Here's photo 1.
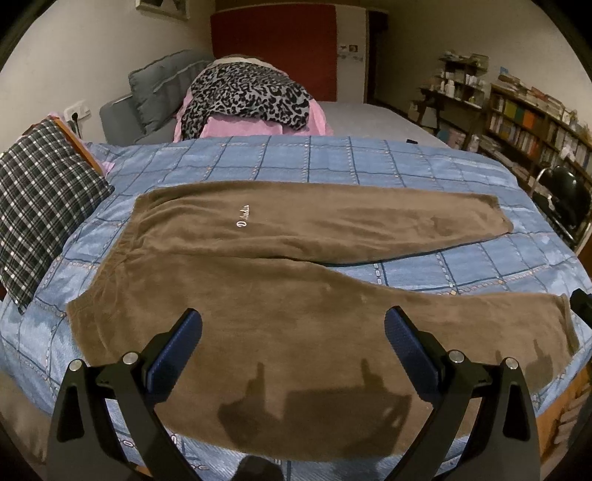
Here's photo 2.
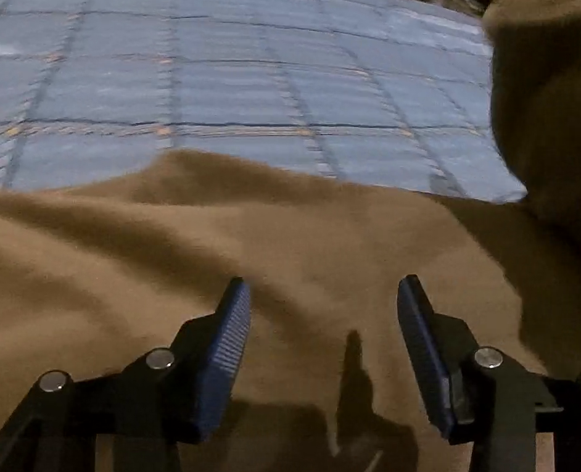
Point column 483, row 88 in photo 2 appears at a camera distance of 57.3 cm.
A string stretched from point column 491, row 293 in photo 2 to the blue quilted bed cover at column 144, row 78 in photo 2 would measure 34.5 cm.
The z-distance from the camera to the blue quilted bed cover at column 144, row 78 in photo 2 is 32.9 cm.
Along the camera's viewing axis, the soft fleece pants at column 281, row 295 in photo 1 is 30.1 cm out.
